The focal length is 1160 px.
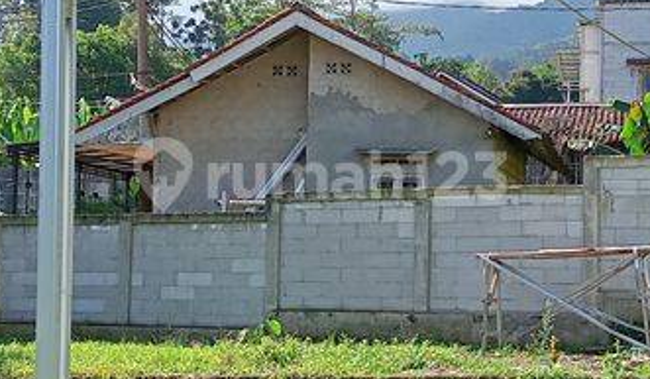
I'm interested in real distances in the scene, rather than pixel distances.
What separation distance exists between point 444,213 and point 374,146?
3.67m

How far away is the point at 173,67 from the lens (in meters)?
39.1

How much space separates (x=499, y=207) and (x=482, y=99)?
11.1ft

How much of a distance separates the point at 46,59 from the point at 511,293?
35.2 feet

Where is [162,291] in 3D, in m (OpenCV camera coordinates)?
(-2.12, 1.33, 15.13)

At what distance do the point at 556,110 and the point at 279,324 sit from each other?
1338cm

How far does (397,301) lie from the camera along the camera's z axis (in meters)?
14.0

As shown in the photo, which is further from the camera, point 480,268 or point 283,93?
point 283,93

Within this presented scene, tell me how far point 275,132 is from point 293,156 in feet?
2.07

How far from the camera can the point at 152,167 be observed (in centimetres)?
1925

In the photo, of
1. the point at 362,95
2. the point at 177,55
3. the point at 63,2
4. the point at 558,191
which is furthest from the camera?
the point at 177,55

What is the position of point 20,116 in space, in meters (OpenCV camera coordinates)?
(-6.67, -1.59, 25.47)

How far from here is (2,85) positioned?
3383cm

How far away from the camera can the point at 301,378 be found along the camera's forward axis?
1042 cm

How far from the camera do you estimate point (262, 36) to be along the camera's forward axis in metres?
17.2

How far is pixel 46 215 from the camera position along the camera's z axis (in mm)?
3361

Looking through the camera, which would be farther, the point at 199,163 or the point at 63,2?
the point at 199,163

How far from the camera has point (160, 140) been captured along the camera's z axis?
18.3m

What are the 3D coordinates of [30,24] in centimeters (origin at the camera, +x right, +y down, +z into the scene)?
(-1068, -598, 4210)

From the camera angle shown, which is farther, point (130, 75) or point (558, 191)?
point (130, 75)

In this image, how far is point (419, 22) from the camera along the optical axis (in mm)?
54892

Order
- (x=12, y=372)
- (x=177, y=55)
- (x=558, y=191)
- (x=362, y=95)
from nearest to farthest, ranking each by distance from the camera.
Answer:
(x=12, y=372) < (x=558, y=191) < (x=362, y=95) < (x=177, y=55)

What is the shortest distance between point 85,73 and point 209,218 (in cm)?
2048
